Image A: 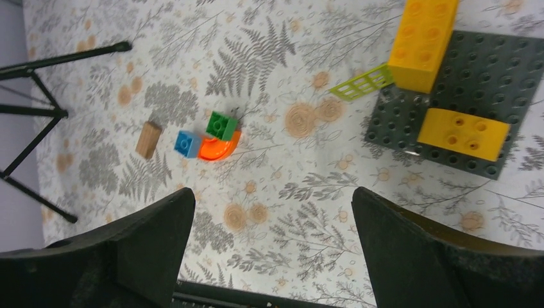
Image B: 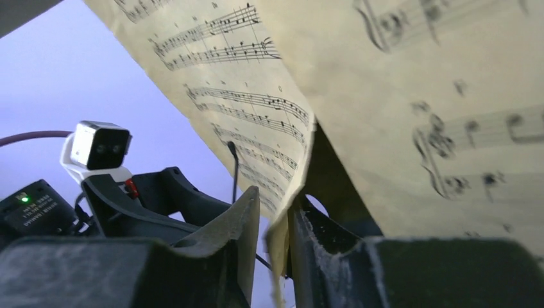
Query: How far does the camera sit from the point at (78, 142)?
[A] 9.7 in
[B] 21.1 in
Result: A
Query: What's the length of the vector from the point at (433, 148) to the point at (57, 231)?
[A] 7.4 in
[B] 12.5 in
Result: B
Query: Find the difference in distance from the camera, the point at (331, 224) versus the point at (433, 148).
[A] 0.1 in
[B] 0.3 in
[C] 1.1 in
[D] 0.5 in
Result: C
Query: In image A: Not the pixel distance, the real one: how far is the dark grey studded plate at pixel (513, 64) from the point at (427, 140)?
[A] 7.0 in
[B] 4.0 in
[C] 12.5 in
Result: B
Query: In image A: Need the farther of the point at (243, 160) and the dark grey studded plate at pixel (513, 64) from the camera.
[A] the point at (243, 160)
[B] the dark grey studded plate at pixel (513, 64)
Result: A
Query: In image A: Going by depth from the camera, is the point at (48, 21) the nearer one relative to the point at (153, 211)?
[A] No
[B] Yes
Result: A
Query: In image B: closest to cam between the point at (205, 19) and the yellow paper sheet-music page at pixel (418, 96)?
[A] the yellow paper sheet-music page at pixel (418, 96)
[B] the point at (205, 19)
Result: A
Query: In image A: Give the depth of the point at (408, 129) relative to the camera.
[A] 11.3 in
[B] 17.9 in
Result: A
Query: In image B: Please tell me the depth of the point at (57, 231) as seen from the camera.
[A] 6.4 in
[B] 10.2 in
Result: B
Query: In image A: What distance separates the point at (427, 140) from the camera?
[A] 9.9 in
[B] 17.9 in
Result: A
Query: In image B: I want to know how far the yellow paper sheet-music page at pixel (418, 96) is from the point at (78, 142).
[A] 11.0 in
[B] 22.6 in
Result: A
